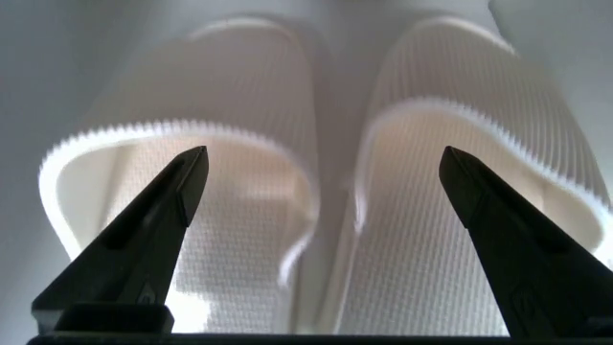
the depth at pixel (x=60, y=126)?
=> Estimated at 19.5 cm.
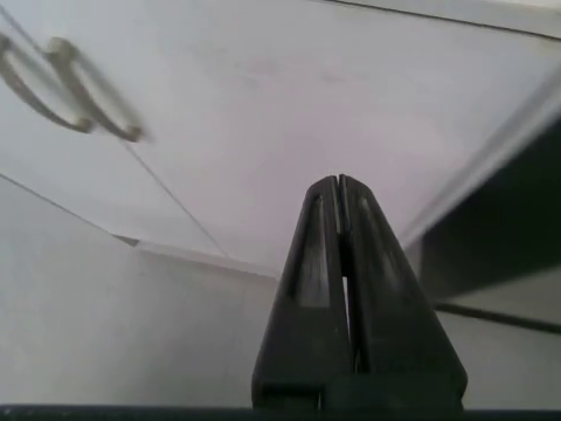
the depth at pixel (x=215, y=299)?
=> Estimated at 95.1 cm.
